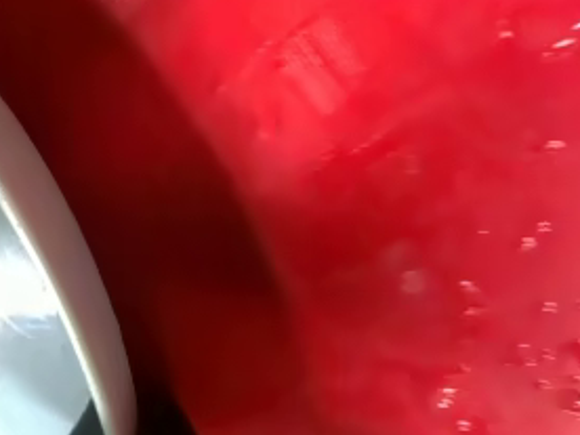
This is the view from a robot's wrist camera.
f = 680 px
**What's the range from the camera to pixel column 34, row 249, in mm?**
Looks like 76 mm.

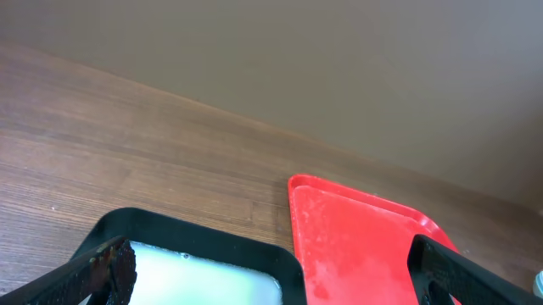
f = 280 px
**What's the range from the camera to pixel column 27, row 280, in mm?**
Looks like 208 mm.

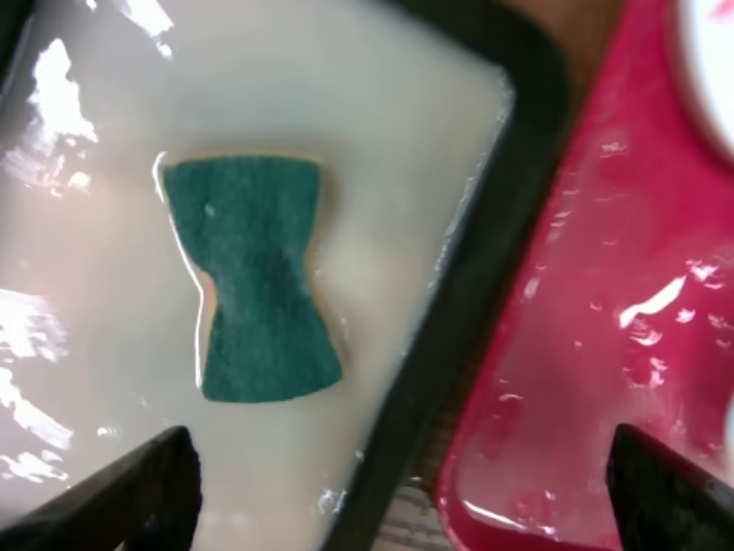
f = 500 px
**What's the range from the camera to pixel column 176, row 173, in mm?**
Looks like 185 mm.

